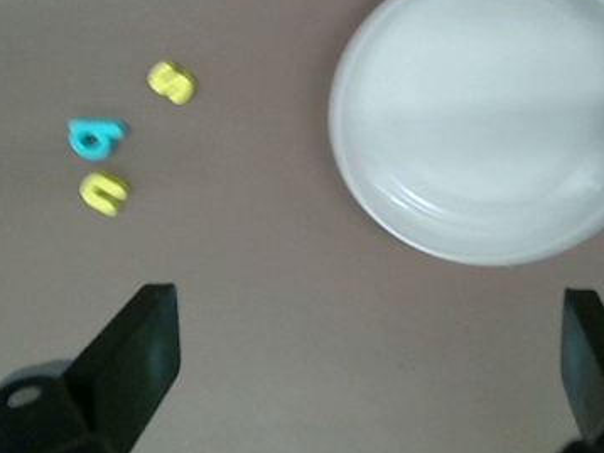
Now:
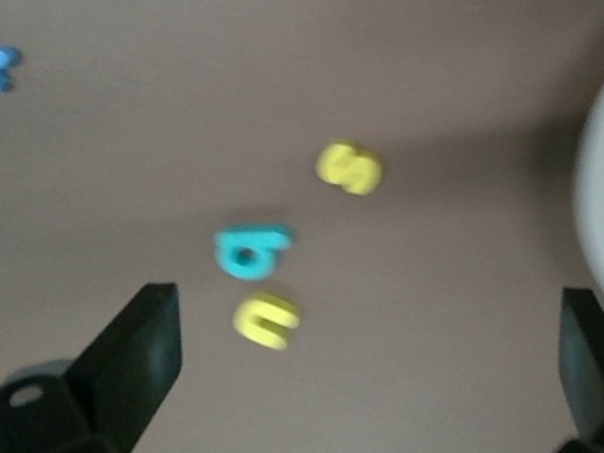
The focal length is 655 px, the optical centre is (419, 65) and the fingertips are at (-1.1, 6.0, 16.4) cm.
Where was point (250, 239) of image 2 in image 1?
[94, 128]
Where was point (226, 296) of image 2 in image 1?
[75, 171]
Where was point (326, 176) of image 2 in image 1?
[154, 86]
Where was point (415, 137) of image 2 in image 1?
[222, 64]
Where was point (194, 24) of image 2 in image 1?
out of view
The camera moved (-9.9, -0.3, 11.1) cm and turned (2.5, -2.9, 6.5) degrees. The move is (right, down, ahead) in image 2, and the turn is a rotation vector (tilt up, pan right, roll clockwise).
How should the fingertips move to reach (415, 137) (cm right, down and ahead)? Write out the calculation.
In image 1: (222, 64)
Lens distortion: small
With the camera's turn undone = (222, 64) rotated by (-2.5, 2.9, -6.5) degrees = (260, 113)
Disparity in x = 260 − 415 = -155 px
Pixels from centre = 260 − 419 = -159 px
Depth = (focal length × move right − pixels from centre × move ahead) ÷ disparity = (655 × (-9.9) − (-159) × 11.1) ÷ (-155) = (-6484.5 − (-1764.9)) ÷ (-155) = -4719.6 ÷ (-155) = 30.4 cm
Right of the camera = (x − centre x) × depth ÷ focal length = (415 − 419) × 30.4 ÷ 655 = -0.2 cm
Down from the camera = (y − centre y) × depth ÷ focal length = (137 − 65) × 30.4 ÷ 655 = 3.3 cm
From the fingertips = (right, down, depth) − fingertips = (-0.2, 3.3, 30.4) − (-1.1, 6.0, 16.4) = (0.9, -2.7, 14.0) cm
Between the fingers? no
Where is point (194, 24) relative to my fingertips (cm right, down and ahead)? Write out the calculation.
In image 1: out of view, so can't triangulate
Estimated depth ≈ 28.9 cm
Right of the camera = (x − centre x) × depth ÷ focal length = (194 − 419) × 28.9 ÷ 655 = -9.9 cm
Down from the camera = (y − centre y) × depth ÷ focal length = (24 − 65) × 28.9 ÷ 655 = -1.8 cm
From the fingertips = (right, down, depth) − fingertips = (-9.9, -1.8, 28.9) − (-1.1, 6.0, 16.4) = (-8.8, -7.8, 12.5) cm
Between the fingers? no
